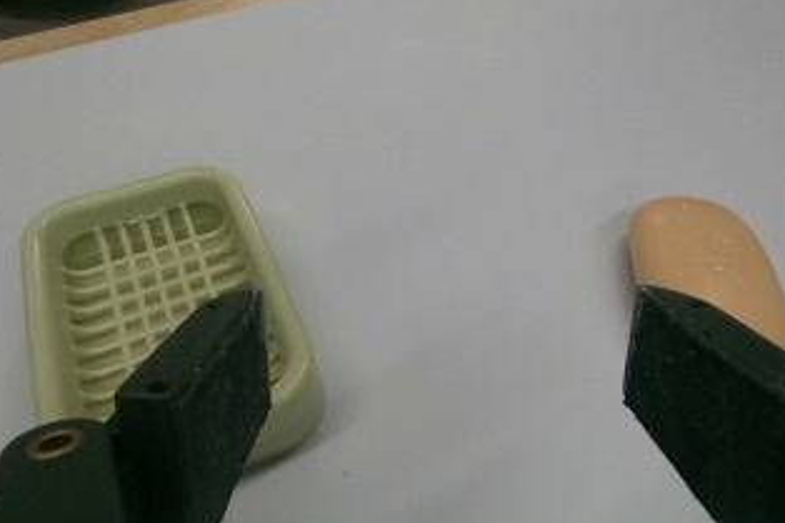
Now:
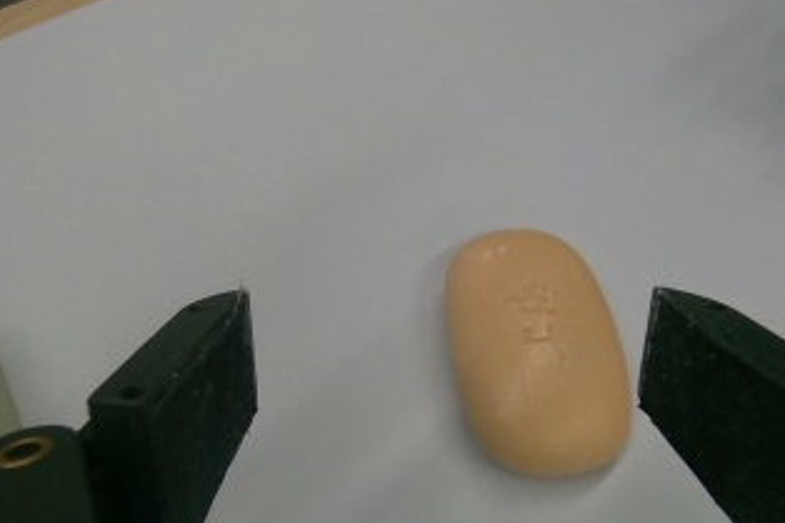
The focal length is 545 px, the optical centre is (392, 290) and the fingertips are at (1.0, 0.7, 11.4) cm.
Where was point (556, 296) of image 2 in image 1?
[730, 244]
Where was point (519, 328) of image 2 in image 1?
[702, 262]
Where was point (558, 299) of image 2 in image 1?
[732, 246]
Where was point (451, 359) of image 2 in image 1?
[634, 286]
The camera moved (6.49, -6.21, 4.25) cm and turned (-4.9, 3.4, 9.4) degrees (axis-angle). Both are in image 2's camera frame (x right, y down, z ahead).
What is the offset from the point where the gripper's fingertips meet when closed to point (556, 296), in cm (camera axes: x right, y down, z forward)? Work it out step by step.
Match in image 1: (730, 244)
Lens distortion: small
With the camera's turn undone = (730, 244) rotated by (4.9, -3.4, -9.4) degrees = (676, 148)
Parallax in y = 148 − 296 = -148 px
Pixels from centre = 148 − 290 = -142 px
Depth = (focal length × move down − pixels from centre × move ahead) / parallax = (545 × (-6.21) − (-142) × 4.25) / (-148) = (-3384.45 − (-603.5)) / (-148) = -2780.95 / (-148) = 18.8 cm
Right of the camera = (x − centre x) × depth / focal length = (556 − 392) × 18.8 / 545 = 5.7 cm
Down from the camera = (y − centre y) × depth / focal length = (296 − 290) × 18.8 / 545 = 0.2 cm
From the fingertips = (right, down, depth) − fingertips = (5.7, 0.2, 18.8) − (1.0, 0.7, 11.4) = (4.7, -0.5, 7.4) cm
Between the fingers? no
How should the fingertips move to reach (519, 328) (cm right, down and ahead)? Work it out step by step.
Match in image 1: (702, 262)
Lens distortion: small
With the camera's turn undone = (702, 262) rotated by (4.9, -3.4, -9.4) degrees = (652, 170)
Parallax in y = 170 − 328 = -158 px
Pixels from centre = 170 − 290 = -120 px
Depth = (focal length × move down − pixels from centre × move ahead) / parallax = (545 × (-6.21) − (-120) × 4.25) / (-158) = (-3384.45 − (-510)) / (-158) = -2874.45 / (-158) = 18.2 cm
Right of the camera = (x − centre x) × depth / focal length = (519 − 392) × 18.2 / 545 = 4.2 cm
Down from the camera = (y − centre y) × depth / focal length = (328 − 290) × 18.2 / 545 = 1.3 cm
From the fingertips = (right, down, depth) − fingertips = (4.2, 1.3, 18.2) − (1.0, 0.7, 11.4) = (3.2, 0.6, 6.8) cm
Between the fingers? no
